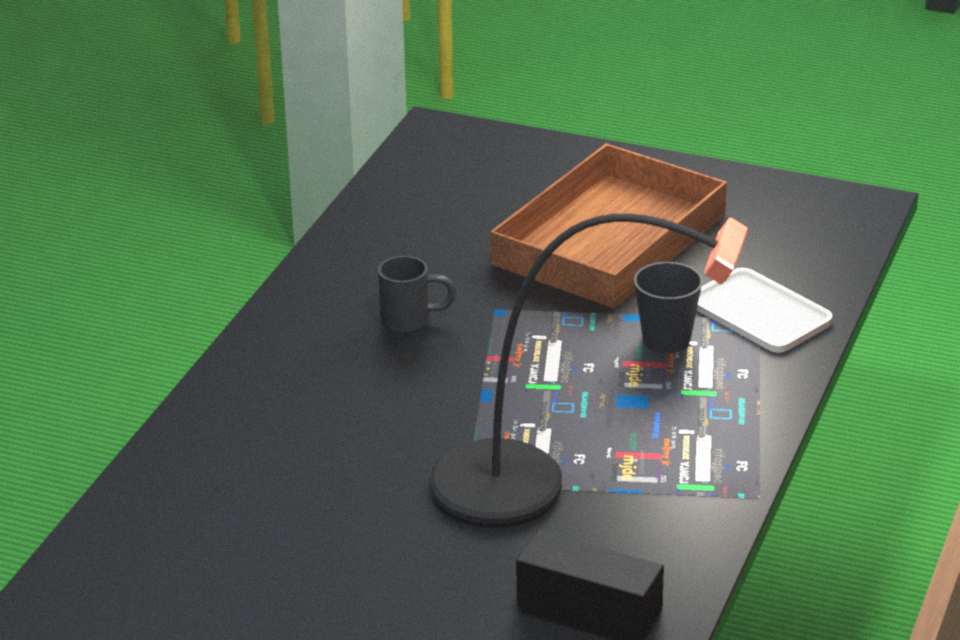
**Question:** Does the mug seen at [408, 293] lie beyond 1 metre of the camera?
Options: No | Yes
**Answer:** Yes

**Question:** I'm wondering how far the mug seen at [408, 293] is from the bin seen at [613, 246].
Options: 0.55 metres | 0.35 metres
**Answer:** 0.35 metres

**Question:** How far is the bin seen at [613, 246] from me, looking through this camera?
Options: 5.24 metres | 3.42 metres
**Answer:** 3.42 metres

**Question:** How far is the cup seen at [667, 305] from where the picture was taken?
Options: 14.87 metres | 3.15 metres | 6.84 metres
**Answer:** 3.15 metres

